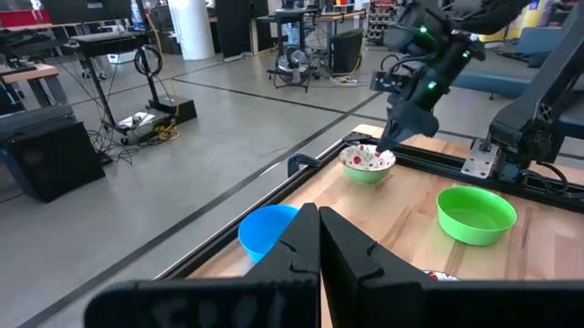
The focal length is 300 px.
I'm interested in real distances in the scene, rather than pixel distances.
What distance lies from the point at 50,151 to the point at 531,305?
281.0cm

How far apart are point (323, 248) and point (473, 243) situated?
19.47 inches

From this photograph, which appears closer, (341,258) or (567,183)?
(341,258)

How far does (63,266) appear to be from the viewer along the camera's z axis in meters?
1.661

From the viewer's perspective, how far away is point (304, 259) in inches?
2.62

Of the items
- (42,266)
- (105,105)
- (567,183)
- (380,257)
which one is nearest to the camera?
(380,257)

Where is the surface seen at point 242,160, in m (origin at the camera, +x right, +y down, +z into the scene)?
(-0.459, -0.053, 2.593)

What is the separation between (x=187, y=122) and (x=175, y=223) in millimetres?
1823

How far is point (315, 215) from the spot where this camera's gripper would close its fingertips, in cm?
1.5

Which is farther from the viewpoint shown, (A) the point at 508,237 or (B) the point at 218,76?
(B) the point at 218,76

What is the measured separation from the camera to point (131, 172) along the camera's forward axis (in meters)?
2.540

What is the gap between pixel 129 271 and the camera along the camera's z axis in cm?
158.9

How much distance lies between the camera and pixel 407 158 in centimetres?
70.4

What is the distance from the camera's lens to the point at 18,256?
175.7 cm

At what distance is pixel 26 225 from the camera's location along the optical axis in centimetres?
199.9

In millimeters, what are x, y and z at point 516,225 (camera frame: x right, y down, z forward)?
(389, 103, 512)

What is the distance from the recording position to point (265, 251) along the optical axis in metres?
0.500

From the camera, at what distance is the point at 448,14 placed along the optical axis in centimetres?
42.1

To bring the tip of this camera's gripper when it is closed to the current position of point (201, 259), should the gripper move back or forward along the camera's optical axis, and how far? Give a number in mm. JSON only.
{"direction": "forward", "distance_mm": 372}

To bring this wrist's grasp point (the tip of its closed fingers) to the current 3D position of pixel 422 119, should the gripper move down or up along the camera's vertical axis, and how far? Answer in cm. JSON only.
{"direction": "up", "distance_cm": 8.5}

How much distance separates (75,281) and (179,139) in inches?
68.63

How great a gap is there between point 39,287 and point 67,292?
0.598 feet

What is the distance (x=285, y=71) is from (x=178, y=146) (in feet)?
6.972

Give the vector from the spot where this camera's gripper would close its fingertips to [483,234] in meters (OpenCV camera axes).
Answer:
(0.284, 0.087, 0.348)

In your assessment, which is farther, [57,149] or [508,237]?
[57,149]

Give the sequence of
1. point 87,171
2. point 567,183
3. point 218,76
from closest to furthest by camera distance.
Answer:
point 567,183
point 87,171
point 218,76

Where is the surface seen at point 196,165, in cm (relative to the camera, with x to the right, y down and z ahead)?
(-85.7, -1.3, 258.2)
